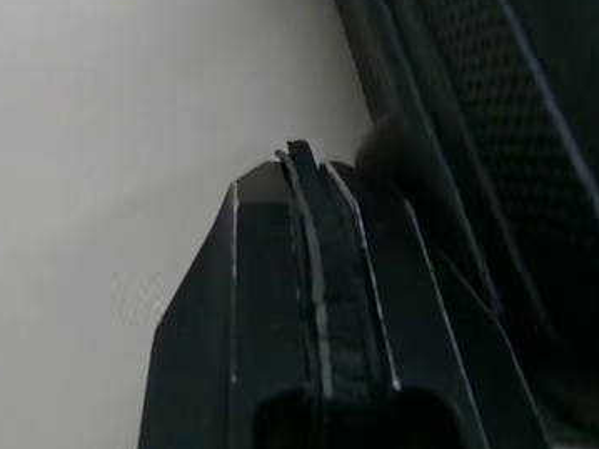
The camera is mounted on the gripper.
Give the depth of the spot at [593, 164] relative to the camera.
[A] 5 inches [B] 2 inches [C] 3 inches
[B] 2 inches
Distance of the spot at [292, 7] from the lens?
[A] 10 inches [B] 5 inches
[B] 5 inches
distance camera the spot at [458, 207]
[A] 3 inches [B] 4 inches
[A] 3 inches
